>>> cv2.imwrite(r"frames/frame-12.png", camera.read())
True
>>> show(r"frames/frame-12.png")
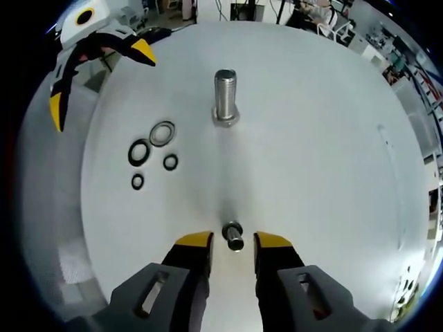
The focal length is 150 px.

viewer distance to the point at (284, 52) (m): 0.223
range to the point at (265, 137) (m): 0.162
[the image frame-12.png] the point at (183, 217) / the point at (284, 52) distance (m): 0.350
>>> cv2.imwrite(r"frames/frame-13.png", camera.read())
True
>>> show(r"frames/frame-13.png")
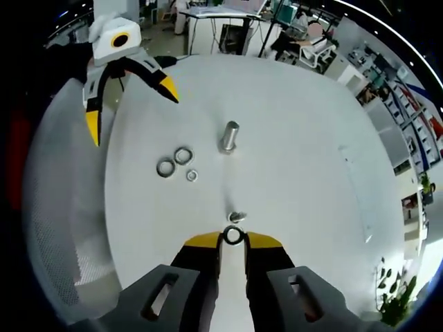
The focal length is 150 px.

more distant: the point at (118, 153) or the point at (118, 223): point at (118, 153)
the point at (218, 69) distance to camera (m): 0.375
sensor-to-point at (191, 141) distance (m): 0.263
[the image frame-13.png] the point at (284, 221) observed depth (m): 0.233
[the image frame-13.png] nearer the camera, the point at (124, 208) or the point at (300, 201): point at (124, 208)
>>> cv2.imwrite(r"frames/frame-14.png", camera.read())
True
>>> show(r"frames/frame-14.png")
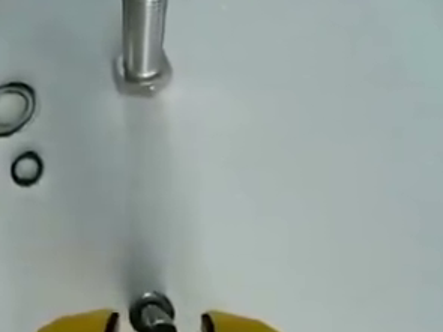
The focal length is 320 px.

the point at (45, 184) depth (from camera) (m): 0.138
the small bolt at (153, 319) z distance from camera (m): 0.114
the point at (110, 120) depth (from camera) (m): 0.158
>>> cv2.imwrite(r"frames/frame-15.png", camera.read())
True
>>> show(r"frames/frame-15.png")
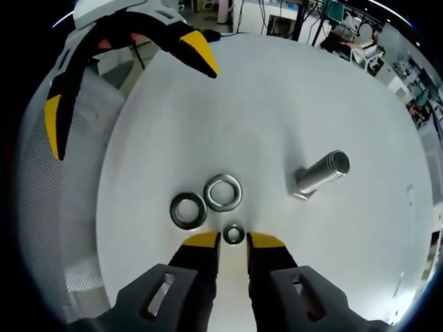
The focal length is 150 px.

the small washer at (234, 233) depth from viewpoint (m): 0.122
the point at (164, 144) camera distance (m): 0.152
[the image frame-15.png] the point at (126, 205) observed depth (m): 0.129
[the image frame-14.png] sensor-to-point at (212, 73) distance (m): 0.185
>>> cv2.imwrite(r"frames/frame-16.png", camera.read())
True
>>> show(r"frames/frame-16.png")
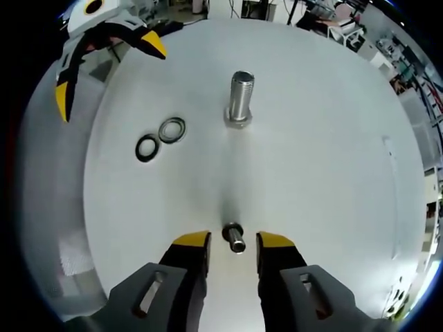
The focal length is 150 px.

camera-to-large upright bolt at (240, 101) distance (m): 0.126
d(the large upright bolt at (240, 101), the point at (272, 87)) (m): 0.097
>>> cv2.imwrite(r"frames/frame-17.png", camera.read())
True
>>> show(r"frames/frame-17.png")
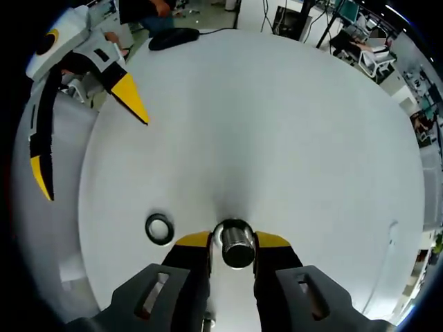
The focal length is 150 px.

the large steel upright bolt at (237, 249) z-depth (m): 0.077
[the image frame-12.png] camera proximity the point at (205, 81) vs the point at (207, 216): point at (207, 216)
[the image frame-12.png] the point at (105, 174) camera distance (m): 0.147
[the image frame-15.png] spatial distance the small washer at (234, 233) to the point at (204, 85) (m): 0.191
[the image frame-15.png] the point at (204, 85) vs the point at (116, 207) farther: point at (204, 85)
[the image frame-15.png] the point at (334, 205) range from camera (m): 0.127
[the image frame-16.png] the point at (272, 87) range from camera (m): 0.184
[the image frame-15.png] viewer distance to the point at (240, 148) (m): 0.149
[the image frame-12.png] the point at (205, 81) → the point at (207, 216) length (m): 0.183
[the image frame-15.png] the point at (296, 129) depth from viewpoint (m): 0.158
